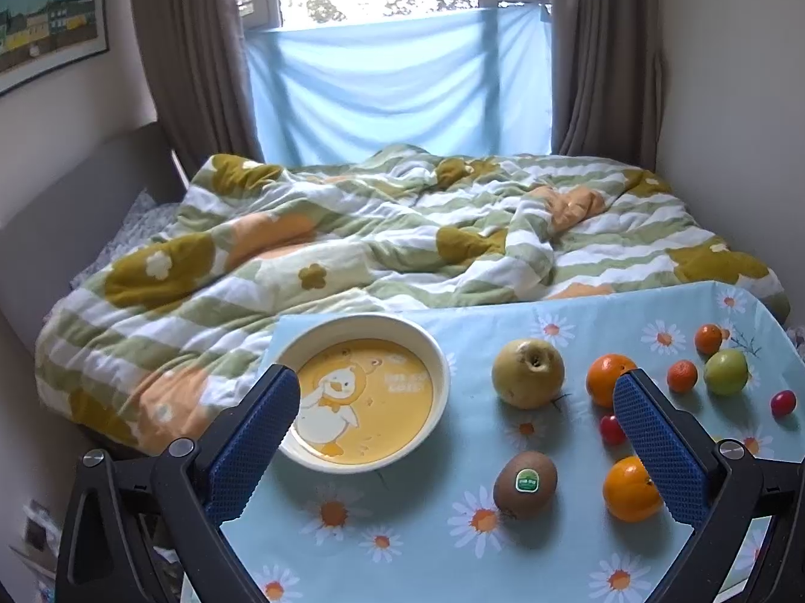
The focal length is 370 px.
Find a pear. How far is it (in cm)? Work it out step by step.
Position in the image: (528, 374)
Endpoints: (491, 374), (565, 374)
Size in pixels = 565 - 491 = 74 px
Actual size ≈ 7.1 cm
Distance from the camera = focal length × actual size / size in pixels = 370 × 7.1 / 74 = 35.5 cm
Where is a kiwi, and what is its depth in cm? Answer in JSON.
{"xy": [525, 485], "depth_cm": 25.1}
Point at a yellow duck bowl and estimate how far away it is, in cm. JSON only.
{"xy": [365, 401], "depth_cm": 35.7}
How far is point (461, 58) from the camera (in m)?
1.38
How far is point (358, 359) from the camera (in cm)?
40.3
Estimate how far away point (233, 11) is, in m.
0.98
